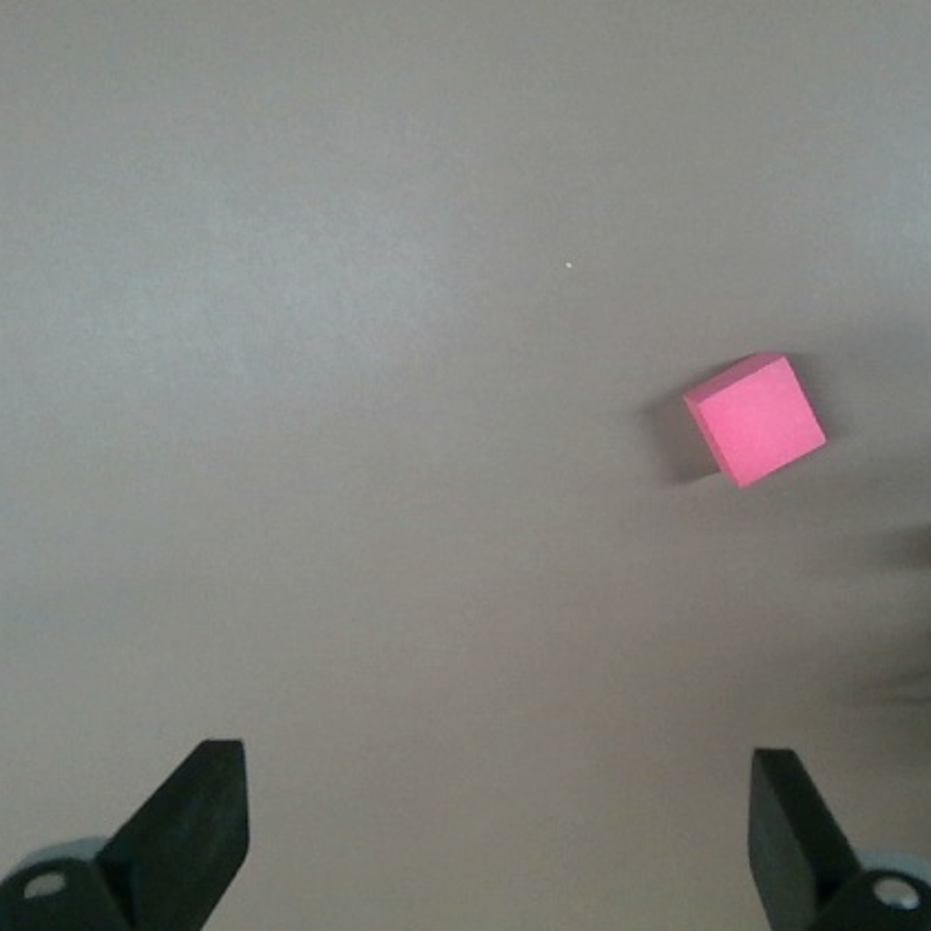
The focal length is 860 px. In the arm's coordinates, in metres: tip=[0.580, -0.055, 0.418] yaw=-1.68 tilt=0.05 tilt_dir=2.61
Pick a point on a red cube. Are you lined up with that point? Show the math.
Red cube: pixel (757, 421)
Spot straight below the gripper: (552, 477)
Offset right in the picture ≈ 0.125 m
Offset up in the picture ≈ 0.040 m
Picture right, in the arm's axes = (cos(yaw), sin(yaw)) = (cos(-1.68), sin(-1.68)) = (-0.109, -0.994)
Picture up, in the arm's axes = (-sin(yaw), cos(yaw)) = (0.994, -0.109)
Move = offset right × picture right + offset up × picture up = 0.125 × (-0.109, -0.994) + 0.040 × (0.994, -0.109) = (0.026, -0.129) m
Goal = tip + move = (0.580, -0.055) + (0.026, -0.129) = (0.606, -0.184) m
Length of the move = √(0.026² + (-0.129)²) = 0.132 m
Lined up (within 0.02 m)? 0.132 ≥ 0.02, so no
